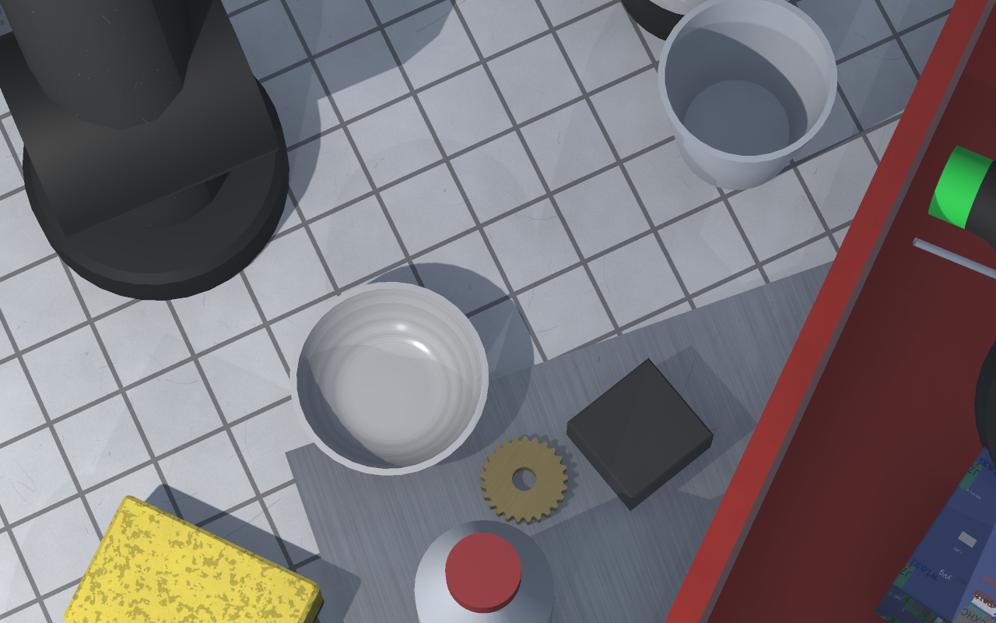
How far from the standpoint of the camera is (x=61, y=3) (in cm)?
121.6

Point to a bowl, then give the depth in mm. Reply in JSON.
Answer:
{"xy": [389, 378], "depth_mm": 1418}

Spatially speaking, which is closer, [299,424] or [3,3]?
[3,3]

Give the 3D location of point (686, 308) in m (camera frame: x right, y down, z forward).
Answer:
(0.085, -0.001, 1.432)

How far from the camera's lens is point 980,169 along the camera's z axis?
1.279 m

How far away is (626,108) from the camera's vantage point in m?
1.456

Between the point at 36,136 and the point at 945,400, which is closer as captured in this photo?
the point at 36,136

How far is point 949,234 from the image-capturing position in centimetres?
143.7

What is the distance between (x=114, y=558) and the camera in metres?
1.366

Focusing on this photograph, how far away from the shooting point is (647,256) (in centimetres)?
143.8

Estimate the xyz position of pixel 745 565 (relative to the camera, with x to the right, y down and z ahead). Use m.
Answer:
(0.108, 0.111, 1.399)

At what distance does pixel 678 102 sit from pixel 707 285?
0.083 m

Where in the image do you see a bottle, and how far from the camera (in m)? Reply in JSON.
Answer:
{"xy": [484, 577], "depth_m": 1.257}

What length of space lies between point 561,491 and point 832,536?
0.120 metres

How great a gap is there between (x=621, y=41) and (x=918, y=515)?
0.256m

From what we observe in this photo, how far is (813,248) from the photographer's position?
1438mm

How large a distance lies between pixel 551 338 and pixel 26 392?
0.235m

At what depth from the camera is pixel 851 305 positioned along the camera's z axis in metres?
1.372

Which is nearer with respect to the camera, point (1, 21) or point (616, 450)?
point (616, 450)
